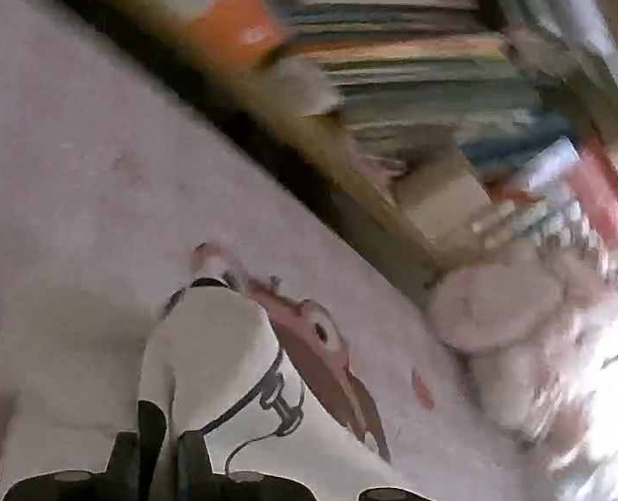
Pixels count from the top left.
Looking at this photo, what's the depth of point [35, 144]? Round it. approx. 26 cm
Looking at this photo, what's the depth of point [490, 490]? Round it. approx. 51 cm
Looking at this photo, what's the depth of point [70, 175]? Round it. approx. 27 cm
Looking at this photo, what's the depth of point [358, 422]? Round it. approx. 37 cm
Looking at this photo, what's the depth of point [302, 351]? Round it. approx. 36 cm
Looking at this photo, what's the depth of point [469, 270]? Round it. approx. 63 cm
